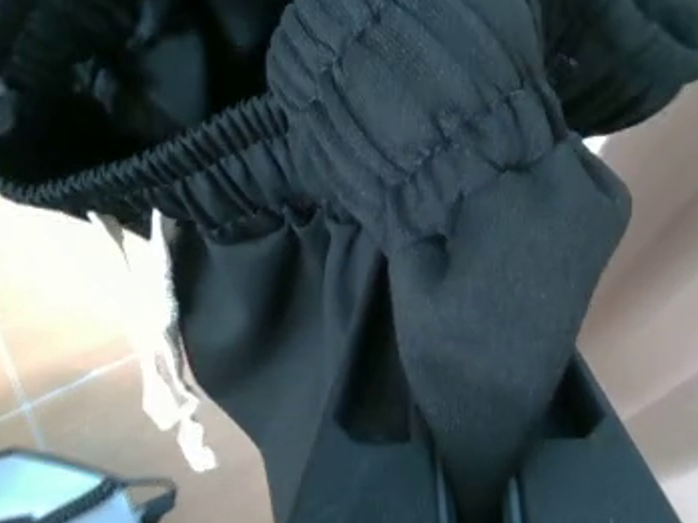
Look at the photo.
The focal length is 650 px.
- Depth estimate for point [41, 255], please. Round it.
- Approx. 125 cm.
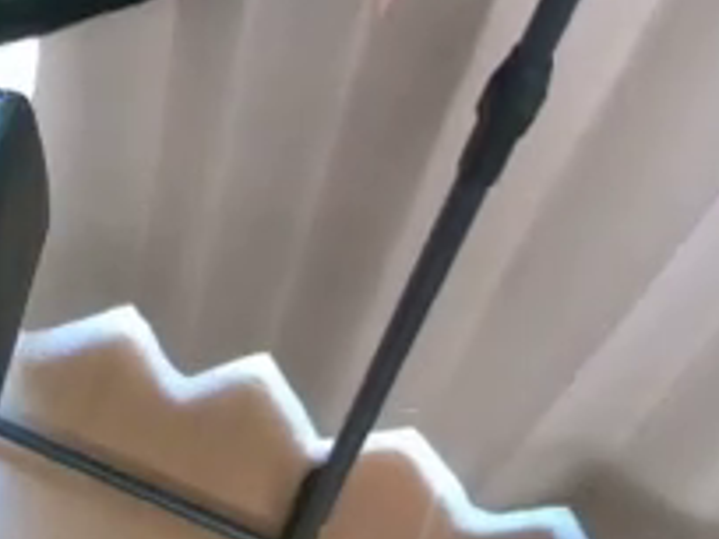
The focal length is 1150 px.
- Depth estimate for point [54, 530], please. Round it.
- Approx. 124 cm.
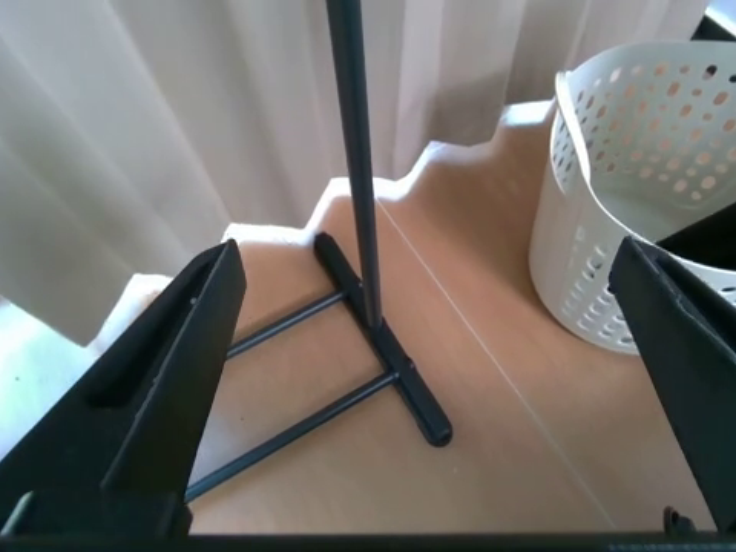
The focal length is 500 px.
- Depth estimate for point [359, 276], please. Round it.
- Approx. 85 cm.
